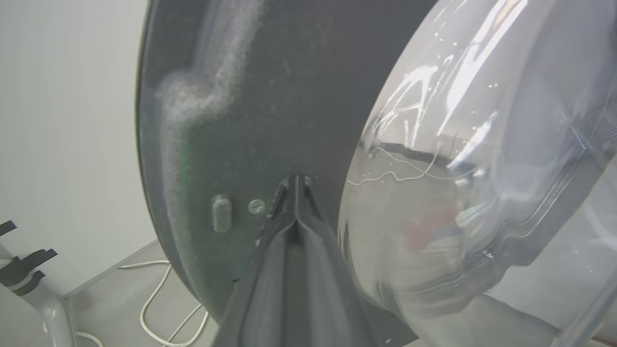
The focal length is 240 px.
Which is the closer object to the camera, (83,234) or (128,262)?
(83,234)

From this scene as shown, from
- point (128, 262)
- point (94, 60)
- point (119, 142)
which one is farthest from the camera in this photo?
point (128, 262)

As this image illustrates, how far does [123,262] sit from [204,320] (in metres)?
0.398

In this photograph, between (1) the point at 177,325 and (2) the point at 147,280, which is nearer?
(1) the point at 177,325

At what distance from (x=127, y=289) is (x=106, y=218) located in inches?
8.94

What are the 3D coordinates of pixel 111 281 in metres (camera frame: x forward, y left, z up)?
(0.723, 0.620, -0.370)

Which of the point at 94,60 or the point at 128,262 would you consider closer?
the point at 94,60

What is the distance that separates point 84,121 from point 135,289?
0.504 metres

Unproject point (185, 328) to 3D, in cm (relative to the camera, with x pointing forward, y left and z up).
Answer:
(58.0, 30.5, -41.2)

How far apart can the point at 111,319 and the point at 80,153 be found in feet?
1.480

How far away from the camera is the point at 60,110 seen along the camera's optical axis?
50.3cm

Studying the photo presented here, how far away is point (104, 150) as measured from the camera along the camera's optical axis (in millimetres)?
599

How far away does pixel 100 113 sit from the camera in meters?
0.562

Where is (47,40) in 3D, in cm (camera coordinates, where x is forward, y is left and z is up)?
(44.7, 52.8, 25.7)

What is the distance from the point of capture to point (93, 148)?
1.902 ft

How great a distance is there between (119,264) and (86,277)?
0.088 metres

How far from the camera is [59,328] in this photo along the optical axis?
45.4 centimetres

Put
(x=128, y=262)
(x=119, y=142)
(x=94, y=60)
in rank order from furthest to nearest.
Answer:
(x=128, y=262) → (x=119, y=142) → (x=94, y=60)

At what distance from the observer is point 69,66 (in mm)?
486

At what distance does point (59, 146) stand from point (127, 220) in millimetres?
286

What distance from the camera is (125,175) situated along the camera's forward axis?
2.172 feet

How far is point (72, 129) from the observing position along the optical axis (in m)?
0.533

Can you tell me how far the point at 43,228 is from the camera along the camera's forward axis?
1.832ft
